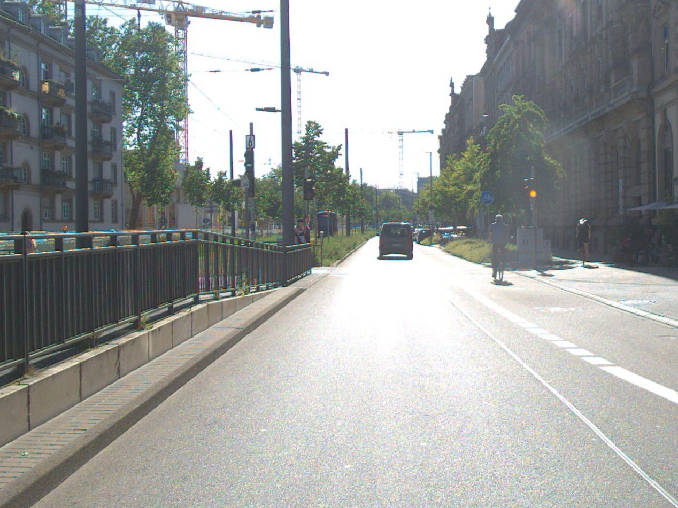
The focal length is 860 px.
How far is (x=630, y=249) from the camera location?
30668 millimetres

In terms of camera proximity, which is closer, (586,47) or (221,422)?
(221,422)

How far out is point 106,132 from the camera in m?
78.4

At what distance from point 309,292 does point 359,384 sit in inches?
447

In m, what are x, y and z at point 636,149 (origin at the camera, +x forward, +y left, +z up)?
(36.31, -12.84, 4.29)

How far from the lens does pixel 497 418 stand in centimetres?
690

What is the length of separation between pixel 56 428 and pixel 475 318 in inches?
358

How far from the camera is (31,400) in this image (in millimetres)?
6037

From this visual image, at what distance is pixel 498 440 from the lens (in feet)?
20.4

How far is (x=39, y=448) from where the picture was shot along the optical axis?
564 cm

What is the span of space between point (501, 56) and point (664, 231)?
5149cm

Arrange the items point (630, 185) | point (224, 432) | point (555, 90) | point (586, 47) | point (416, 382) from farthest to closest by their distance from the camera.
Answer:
point (555, 90) → point (586, 47) → point (630, 185) → point (416, 382) → point (224, 432)

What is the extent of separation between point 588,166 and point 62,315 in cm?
3981

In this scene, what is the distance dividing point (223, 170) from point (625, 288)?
5487 cm

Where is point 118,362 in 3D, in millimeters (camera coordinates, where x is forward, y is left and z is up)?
(7942, 1964, -927)

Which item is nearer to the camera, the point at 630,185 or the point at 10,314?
the point at 10,314

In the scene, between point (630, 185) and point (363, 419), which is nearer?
point (363, 419)

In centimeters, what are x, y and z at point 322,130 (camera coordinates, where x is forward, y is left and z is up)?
(4091, 79, 557)

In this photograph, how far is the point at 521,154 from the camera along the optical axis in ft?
129

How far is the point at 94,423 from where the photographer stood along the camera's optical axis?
635 cm

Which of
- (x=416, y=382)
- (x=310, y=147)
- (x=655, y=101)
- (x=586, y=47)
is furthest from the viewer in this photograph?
(x=586, y=47)

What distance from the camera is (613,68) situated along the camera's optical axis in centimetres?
3671

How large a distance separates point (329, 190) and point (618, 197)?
17.5 metres
